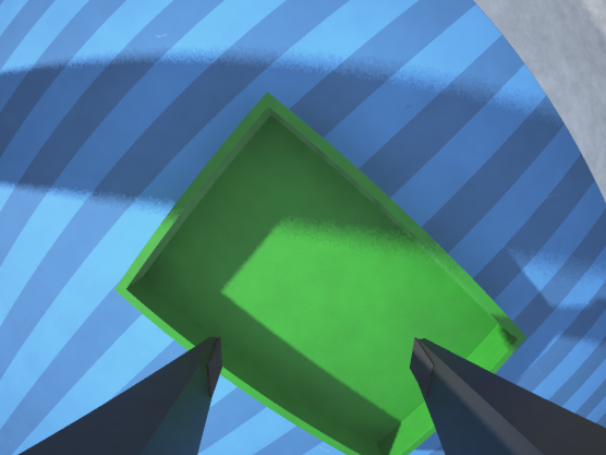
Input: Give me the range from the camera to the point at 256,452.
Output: That's 0.222 m.
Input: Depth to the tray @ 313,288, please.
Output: 0.201 m from the camera.
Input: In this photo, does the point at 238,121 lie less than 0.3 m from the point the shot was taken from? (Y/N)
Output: Y
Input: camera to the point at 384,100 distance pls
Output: The camera is 0.190 m from the point at 384,100.
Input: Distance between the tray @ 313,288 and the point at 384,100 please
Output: 0.112 m or so.
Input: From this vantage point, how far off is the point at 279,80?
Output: Maybe 0.186 m.
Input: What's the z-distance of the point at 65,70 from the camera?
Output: The camera is 0.178 m from the point at 65,70.
